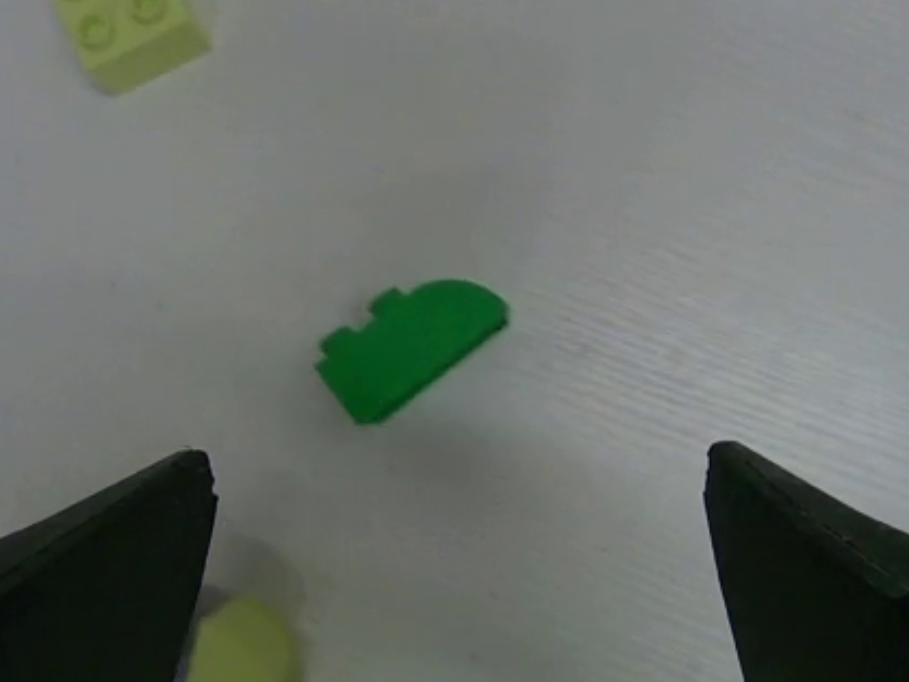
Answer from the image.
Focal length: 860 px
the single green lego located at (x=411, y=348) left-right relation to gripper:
Left
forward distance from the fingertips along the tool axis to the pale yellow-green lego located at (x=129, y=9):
14 cm
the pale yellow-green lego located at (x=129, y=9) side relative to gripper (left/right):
Left
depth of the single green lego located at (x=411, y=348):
21 cm
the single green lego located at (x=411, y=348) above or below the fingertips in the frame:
Above
